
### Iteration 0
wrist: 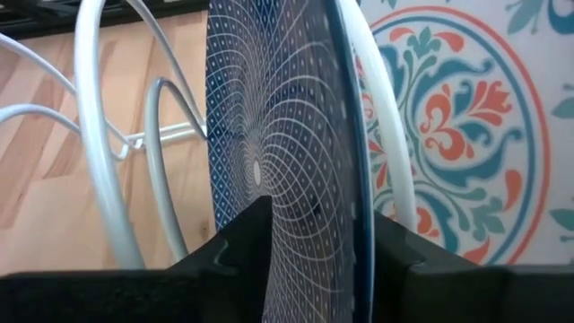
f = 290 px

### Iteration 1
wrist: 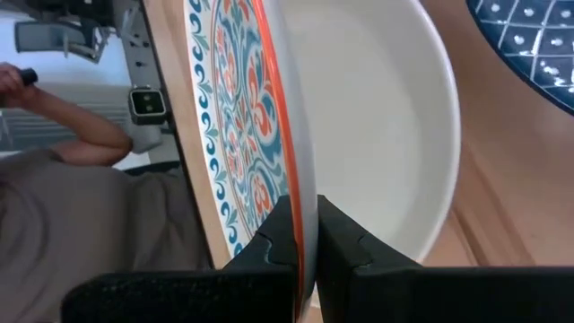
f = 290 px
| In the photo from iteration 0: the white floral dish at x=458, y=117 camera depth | 110 millimeters. |
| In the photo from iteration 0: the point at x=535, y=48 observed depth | 87 millimeters. |
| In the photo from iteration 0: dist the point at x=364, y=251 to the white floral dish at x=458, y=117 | 78 millimeters. |
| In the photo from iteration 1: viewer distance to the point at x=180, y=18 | 380 millimeters. |
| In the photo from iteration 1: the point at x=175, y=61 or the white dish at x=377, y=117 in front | The white dish at x=377, y=117. |
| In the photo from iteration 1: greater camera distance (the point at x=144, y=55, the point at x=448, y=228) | The point at x=144, y=55. |
